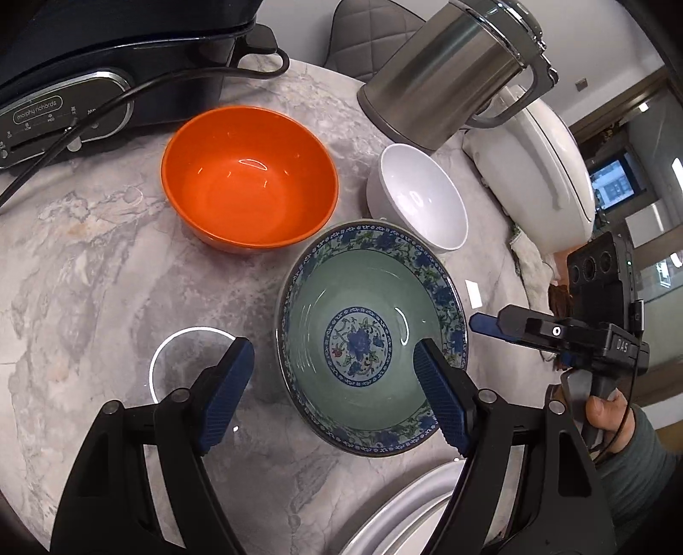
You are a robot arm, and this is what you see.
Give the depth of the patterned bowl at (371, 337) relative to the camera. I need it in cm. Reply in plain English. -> The depth of the patterned bowl at (371, 337) is 21.3cm.
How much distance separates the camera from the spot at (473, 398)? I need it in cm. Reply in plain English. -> The estimated depth of the spot at (473, 398) from the camera is 7.2cm.
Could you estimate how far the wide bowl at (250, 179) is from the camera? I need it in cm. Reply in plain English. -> The camera sees the wide bowl at (250, 179) at a depth of 20.0cm.
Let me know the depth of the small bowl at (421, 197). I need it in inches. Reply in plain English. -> The depth of the small bowl at (421, 197) is 11.3in.
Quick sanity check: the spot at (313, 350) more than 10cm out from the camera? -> Yes.
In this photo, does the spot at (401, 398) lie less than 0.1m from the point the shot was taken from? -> No.
